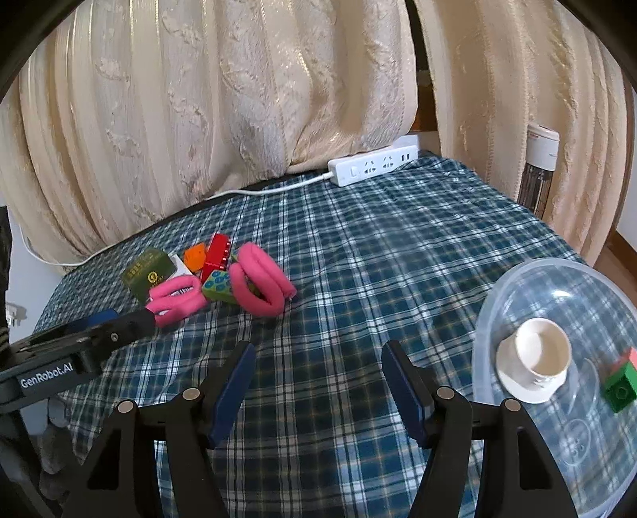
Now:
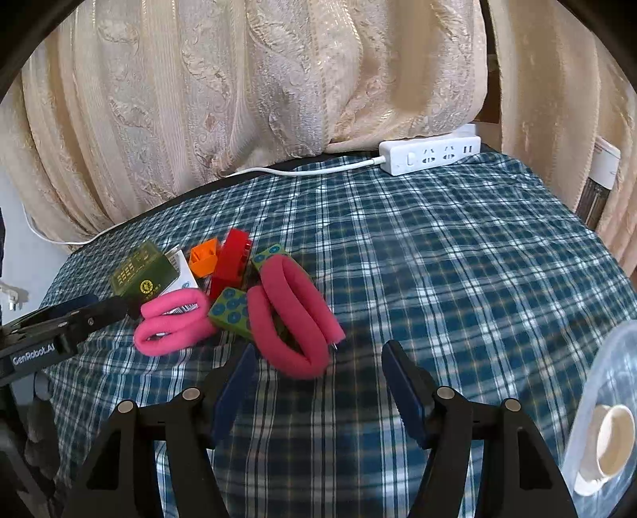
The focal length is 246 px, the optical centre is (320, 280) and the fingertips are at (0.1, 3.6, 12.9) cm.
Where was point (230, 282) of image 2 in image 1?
[216, 267]
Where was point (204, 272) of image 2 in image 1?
[196, 267]
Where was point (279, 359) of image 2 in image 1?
[252, 307]
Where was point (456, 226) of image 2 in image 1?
[384, 216]
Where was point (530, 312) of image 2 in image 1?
[442, 265]
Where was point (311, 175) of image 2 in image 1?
[275, 192]
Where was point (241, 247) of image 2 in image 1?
[223, 246]
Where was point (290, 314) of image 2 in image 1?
[258, 278]
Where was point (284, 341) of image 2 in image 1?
[255, 295]
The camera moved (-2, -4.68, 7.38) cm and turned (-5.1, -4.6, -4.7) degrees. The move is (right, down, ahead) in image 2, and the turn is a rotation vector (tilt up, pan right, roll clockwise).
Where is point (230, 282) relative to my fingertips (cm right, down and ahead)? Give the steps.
Match in image 1: (216, 267)
Lens distortion: small
Corrected for the turn = (216, 267) rotated by (5.1, 4.6, 4.7) degrees = (240, 238)
Parallax in y = 238 - 282 = -44 px
Pixels from centre = 238 - 280 = -42 px
Depth = (focal length * move down - pixels from centre * move ahead) / parallax = (246 * (-4.68) - (-42) * 7.38) / (-44) = (-1151.28 - (-309.96)) / (-44) = -841.32 / (-44) = 19.1 cm
Right of the camera ~ -7.3 cm
Down from the camera ~ 0.2 cm
From the fingertips = (right, down, depth) - fingertips = (-7.3, 0.2, 19.1) - (0.1, 3.6, 12.9) = (-7.4, -3.4, 6.2) cm
Between the fingers? no
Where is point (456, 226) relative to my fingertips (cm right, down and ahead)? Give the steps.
Match in image 1: (384, 216)
Lens distortion: too large to triangulate
Depth by eye ~ 21.0 cm
Right of the camera ~ 13.3 cm
Down from the camera ~ -5.2 cm
From the fingertips = (right, down, depth) - fingertips = (13.3, -5.2, 21.0) - (0.1, 3.6, 12.9) = (13.2, -8.8, 8.1) cm
Between the fingers? no
